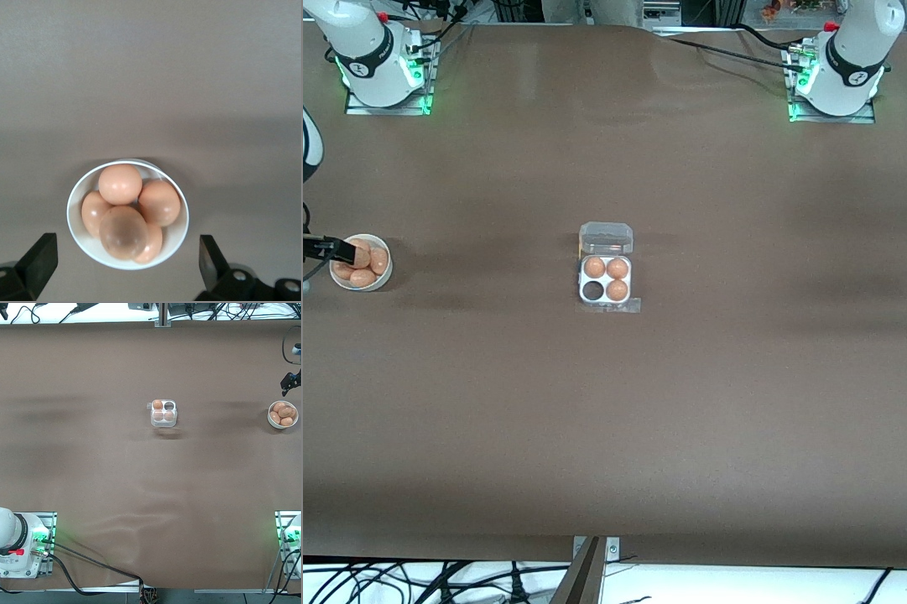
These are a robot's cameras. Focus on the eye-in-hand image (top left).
- the bowl located at x=79, y=231 depth from viewpoint: 10 inches
- range to the point at x=269, y=256: 12 inches
- d(the point at x=82, y=280, the bowl located at x=79, y=231): 4 inches
- the point at x=231, y=61 camera distance: 9 inches
